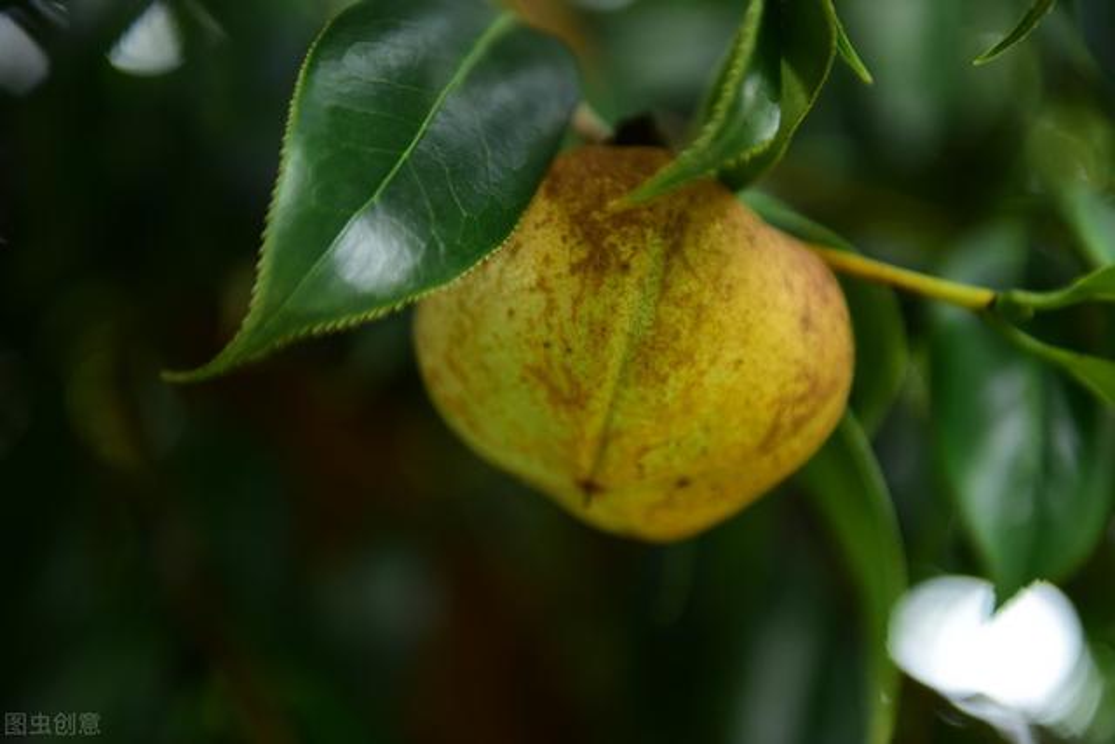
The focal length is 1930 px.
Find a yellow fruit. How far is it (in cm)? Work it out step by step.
Position in the image: (641, 349)
Edges: (418, 321), (851, 377)
Apparent span = √((851 − 418)² + (377 − 321)²) = 437 px
Actual span ≈ 4.5 cm
Depth = focal length × actual span ÷ apparent span = 1930 × 4.5 ÷ 437 = 19.9 cm
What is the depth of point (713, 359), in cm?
19.6
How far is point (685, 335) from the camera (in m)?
0.195
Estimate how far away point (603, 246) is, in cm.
19.6
